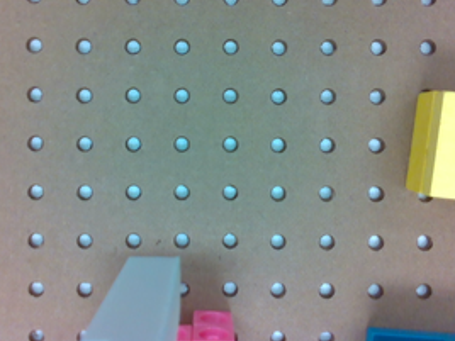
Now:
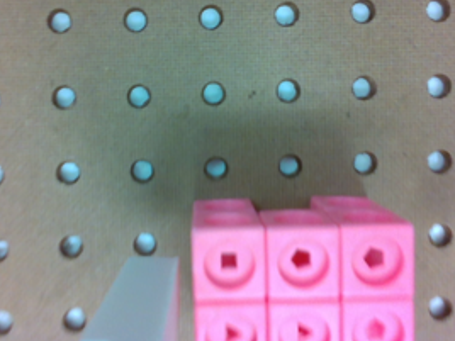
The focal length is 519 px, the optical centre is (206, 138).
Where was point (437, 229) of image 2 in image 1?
[277, 334]
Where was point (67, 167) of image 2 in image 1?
[35, 285]
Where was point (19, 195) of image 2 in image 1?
[4, 302]
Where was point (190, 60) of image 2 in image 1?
[119, 219]
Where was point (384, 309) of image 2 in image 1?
out of view
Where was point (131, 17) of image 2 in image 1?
[82, 190]
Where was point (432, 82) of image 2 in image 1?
[274, 237]
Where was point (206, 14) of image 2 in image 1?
[131, 189]
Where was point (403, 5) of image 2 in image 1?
[256, 190]
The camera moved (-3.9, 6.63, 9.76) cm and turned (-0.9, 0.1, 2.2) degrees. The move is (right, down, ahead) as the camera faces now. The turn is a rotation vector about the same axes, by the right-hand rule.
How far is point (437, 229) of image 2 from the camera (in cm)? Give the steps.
In image 1: (277, 334)
Lens distortion: small
Without the rotation = (277, 334) rotated by (0.9, -0.1, -2.2) degrees = (283, 322)
Disparity in x = 283 - 437 = -154 px
Pixels from centre = 283 - 206 = 77 px
Depth = (focal length × move right - pixels from centre × move ahead) / disparity = (519 × (-3.9) - 77 × 9.76) / (-154) = (-2024.1 - 751.52) / (-154) = -2775.62 / (-154) = 18.0 cm
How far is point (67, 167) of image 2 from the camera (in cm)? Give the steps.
In image 1: (35, 285)
Lens distortion: small
Without the rotation = (35, 285) rotated by (0.9, -0.1, -2.2) degrees = (40, 283)
Disparity in y = 283 - 167 = 116 px
Pixels from centre = 283 - 138 = 145 px
Depth = (focal length × move down - pixels from centre × move ahead) / disparity = (519 × 6.63 - 145 × 9.76) / 116 = (3440.97 - 1415.2) / 116 = 2025.77 / 116 = 17.5 cm
